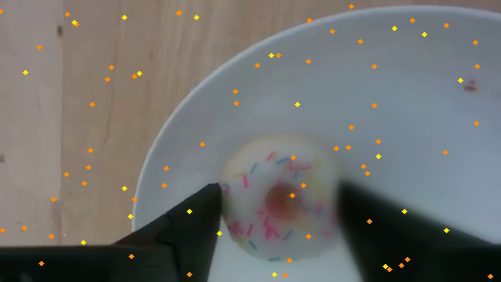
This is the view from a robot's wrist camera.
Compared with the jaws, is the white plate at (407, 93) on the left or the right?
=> Right, as far as I can tell.
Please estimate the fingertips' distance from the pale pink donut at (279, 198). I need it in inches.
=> Something like 0.7 inches.
